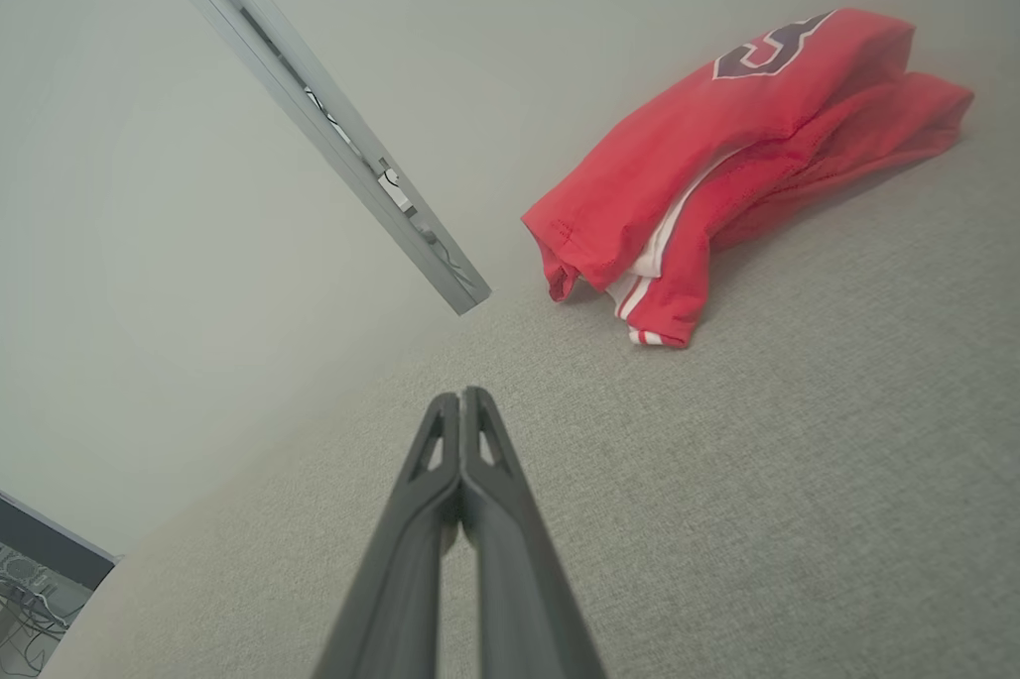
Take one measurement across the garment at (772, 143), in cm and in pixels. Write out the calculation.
True span ~ 19.4 cm
Endpoints: (589, 281), (911, 39)
Span in the image = sqrt((911 - 589)**2 + (281 - 39)**2) = 403 px
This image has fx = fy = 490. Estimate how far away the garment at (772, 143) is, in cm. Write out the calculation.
Depth = focal length * true span / span in the image = 490 * 19.4 / 403 = 23.6 cm
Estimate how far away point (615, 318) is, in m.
0.295
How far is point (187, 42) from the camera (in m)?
0.454
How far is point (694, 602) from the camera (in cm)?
16.7
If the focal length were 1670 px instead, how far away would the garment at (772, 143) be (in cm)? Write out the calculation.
Depth = focal length * true span / span in the image = 1670 * 19.4 / 403 = 80.4 cm
